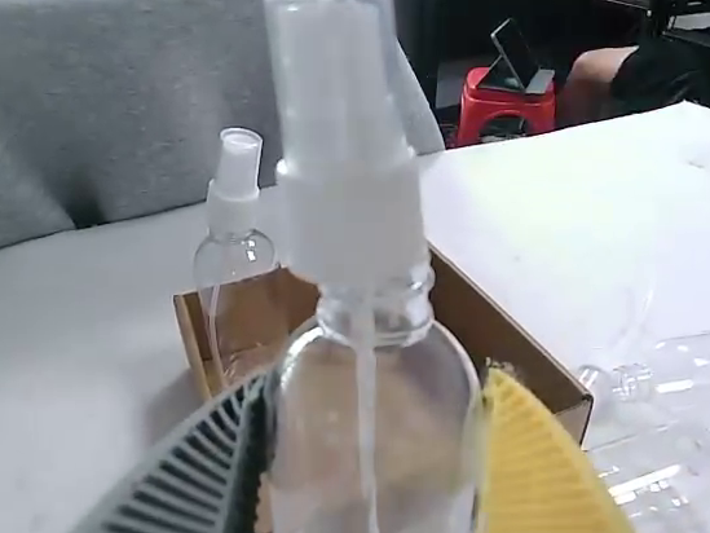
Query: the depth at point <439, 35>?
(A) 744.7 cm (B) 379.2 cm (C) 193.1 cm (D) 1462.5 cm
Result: (C)
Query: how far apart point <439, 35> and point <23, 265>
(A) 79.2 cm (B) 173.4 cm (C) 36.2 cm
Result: (B)
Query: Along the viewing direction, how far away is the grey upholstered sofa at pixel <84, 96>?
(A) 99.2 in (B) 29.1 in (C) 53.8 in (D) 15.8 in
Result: (D)
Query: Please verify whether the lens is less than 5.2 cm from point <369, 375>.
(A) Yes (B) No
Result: (B)
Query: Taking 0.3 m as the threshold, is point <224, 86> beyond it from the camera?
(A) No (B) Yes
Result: (B)
